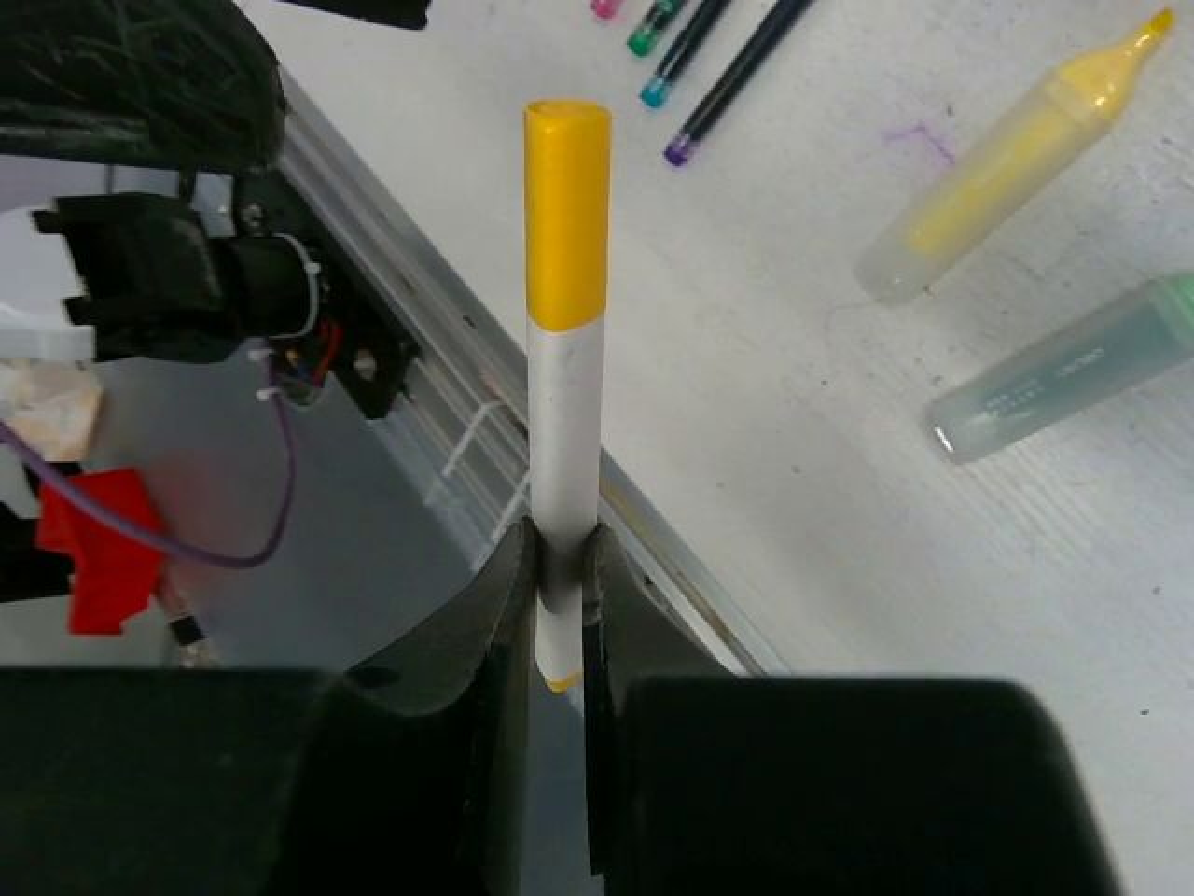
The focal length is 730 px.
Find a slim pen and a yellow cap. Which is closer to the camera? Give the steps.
Slim pen: at (739, 66), depth ≈ 27.3 cm
Yellow cap: at (569, 131), depth ≈ 9.3 cm
Compare the depths: 9.3 < 27.3
Closer to the camera: yellow cap
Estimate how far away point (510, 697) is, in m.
0.096
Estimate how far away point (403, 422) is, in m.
0.469
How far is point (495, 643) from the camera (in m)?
0.087
